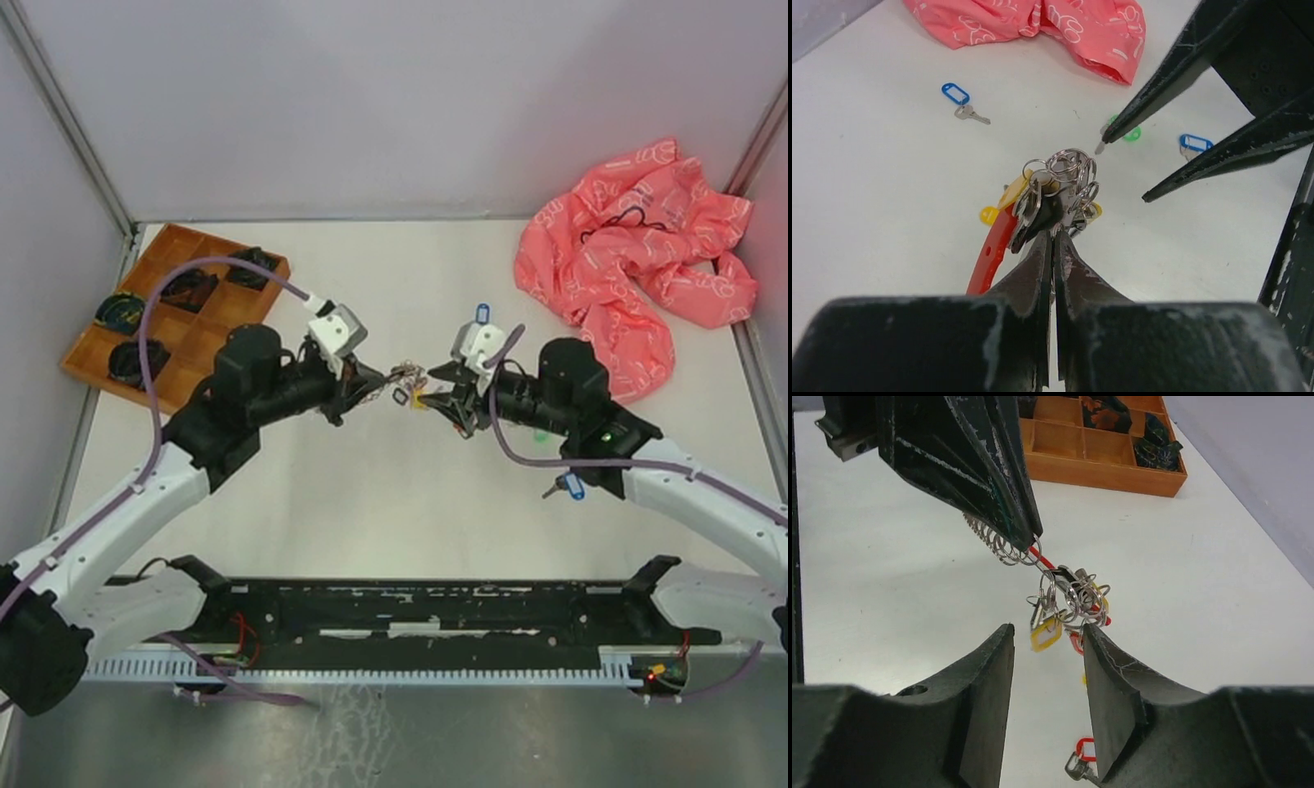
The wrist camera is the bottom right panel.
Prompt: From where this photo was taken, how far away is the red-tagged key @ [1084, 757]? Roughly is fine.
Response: 33 cm, roughly.

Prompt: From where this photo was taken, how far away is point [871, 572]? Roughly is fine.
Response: 39 cm, roughly.

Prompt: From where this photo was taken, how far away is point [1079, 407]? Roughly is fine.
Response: 56 cm, roughly.

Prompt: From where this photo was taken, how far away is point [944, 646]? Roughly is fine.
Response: 36 cm, roughly.

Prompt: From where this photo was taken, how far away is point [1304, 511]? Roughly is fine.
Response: 51 cm, roughly.

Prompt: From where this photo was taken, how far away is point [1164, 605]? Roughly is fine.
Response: 44 cm, roughly.

